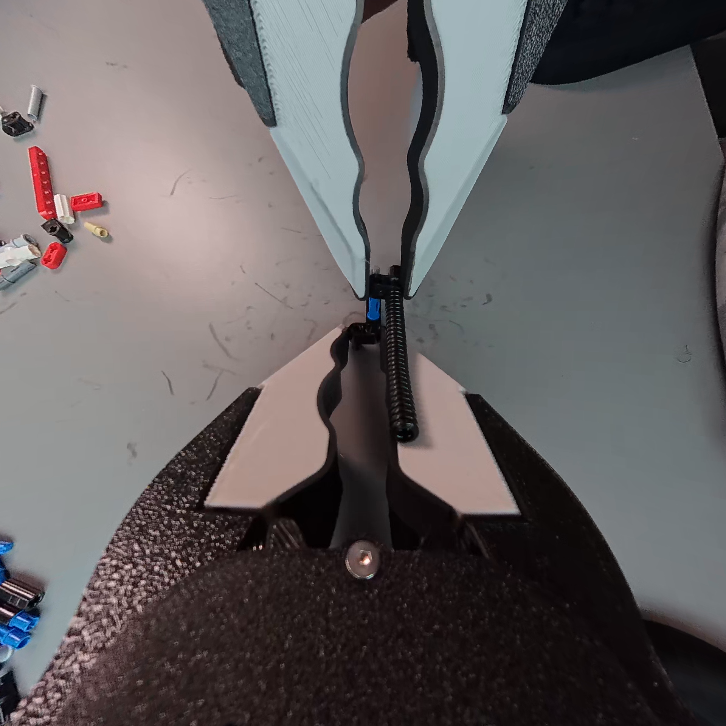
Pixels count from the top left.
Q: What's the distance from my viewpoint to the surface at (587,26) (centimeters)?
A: 17.6
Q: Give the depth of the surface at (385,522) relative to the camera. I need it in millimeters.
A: 137
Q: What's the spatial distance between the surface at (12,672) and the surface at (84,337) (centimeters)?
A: 14.9
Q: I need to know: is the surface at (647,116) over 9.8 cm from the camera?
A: yes
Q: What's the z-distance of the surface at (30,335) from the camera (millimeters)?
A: 167
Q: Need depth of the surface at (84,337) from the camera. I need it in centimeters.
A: 16.5
